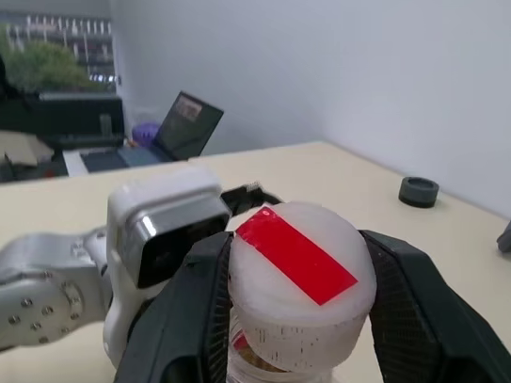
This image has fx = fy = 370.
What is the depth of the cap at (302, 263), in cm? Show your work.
Actual span: about 4.2 cm
Opposite edges: (302, 202), (302, 371)
Span in the image = 371 - 202 = 169 px
Depth = focal length * actual span / span in the image = 370 * 4.2 / 169 = 9.2 cm
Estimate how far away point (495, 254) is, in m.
0.514
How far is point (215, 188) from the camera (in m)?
0.169
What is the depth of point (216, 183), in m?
0.169
